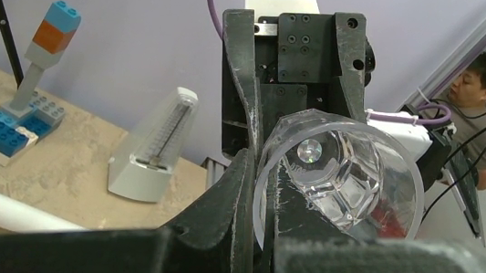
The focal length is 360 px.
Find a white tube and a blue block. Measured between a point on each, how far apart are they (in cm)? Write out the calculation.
White tube: pixel (7, 214), depth ≈ 43.3 cm
Blue block: pixel (64, 17), depth ≈ 47.2 cm
Difference in the image plane ≈ 25.5 cm
Depth difference = 47.2 - 43.3 = 3.9 cm
Straight-line distance = √(difference in the image plane² + depth difference²) = √(25.5² + 3.9²) = 25.8 cm
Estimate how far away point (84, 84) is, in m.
0.700
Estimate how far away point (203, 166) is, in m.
0.826
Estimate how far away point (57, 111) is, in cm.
60.4
